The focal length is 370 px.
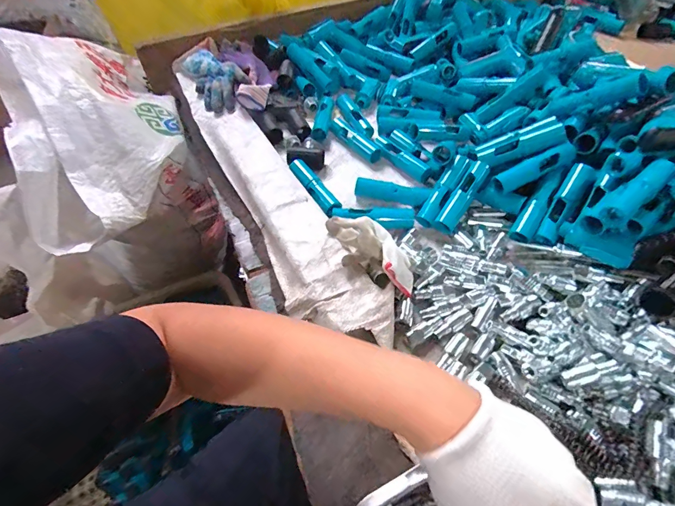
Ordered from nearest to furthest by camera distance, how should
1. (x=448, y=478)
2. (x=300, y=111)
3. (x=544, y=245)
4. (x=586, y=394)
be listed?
(x=448, y=478)
(x=586, y=394)
(x=544, y=245)
(x=300, y=111)

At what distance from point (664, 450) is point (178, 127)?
77.5cm

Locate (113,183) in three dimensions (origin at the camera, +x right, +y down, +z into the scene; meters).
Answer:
(-0.336, -0.104, 0.552)

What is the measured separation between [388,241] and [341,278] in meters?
0.075

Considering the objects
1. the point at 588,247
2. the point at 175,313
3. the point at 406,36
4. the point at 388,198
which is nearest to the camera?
the point at 175,313

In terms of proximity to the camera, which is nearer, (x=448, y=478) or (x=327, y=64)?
(x=448, y=478)

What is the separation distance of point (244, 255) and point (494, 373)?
35.6cm

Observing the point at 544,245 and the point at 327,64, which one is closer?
the point at 544,245

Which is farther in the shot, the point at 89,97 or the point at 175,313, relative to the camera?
the point at 89,97

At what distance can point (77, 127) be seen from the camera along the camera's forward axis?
549 millimetres

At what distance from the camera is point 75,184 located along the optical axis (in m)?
0.526

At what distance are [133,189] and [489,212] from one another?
0.542 m

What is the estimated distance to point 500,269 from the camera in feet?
1.604

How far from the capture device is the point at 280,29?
83.2cm

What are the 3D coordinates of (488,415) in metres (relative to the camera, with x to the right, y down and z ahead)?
(0.080, 0.086, 0.194)

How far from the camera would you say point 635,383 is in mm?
367

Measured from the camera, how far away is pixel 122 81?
744 mm

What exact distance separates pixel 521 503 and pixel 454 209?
1.338ft

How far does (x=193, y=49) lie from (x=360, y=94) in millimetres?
375

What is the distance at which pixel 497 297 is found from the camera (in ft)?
1.526

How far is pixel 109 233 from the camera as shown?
1.647 ft

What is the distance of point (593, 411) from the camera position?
1.205ft

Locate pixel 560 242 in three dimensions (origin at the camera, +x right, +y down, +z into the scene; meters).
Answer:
(0.300, -0.014, 0.494)
